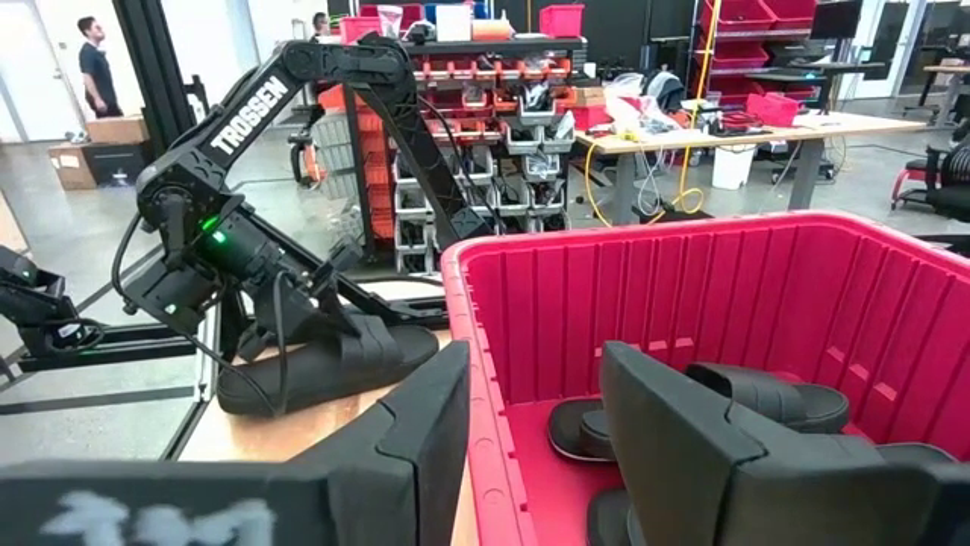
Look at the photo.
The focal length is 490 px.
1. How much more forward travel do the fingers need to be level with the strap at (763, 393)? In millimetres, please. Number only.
259
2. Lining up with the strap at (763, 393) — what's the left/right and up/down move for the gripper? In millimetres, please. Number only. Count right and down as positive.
225, 184
